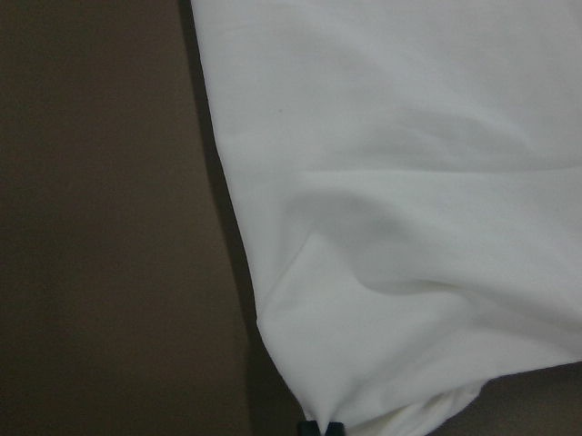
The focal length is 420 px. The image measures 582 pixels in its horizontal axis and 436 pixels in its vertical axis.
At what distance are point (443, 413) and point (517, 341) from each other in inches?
2.09

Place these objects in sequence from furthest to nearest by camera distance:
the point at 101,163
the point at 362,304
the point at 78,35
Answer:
the point at 78,35 > the point at 101,163 > the point at 362,304

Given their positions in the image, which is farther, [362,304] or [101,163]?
[101,163]

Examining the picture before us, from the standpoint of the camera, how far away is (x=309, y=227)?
0.693ft

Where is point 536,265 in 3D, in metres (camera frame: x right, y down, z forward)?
(0.123, 0.023, 0.212)

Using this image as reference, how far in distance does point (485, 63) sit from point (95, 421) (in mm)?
284

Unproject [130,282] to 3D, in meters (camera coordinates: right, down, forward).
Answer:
(-0.079, 0.030, 0.207)

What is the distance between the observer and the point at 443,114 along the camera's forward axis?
0.23m

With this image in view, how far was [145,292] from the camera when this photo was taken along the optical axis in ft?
0.68

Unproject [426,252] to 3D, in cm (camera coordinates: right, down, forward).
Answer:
(6.6, 1.5, 20.5)

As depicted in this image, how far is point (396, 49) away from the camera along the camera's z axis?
0.25m

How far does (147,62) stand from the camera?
0.25 m

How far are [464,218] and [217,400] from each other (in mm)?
152

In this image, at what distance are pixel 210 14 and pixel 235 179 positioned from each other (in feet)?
0.34

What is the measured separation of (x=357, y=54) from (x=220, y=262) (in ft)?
0.48

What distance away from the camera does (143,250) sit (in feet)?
0.70

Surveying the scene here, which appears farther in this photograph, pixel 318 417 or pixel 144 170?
pixel 144 170

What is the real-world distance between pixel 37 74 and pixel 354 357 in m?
0.23

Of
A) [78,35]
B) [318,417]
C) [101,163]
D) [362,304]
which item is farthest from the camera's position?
[78,35]

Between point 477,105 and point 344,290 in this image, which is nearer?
point 344,290

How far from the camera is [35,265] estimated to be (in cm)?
20.7

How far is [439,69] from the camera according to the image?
25.1 cm

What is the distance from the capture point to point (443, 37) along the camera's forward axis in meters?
0.26
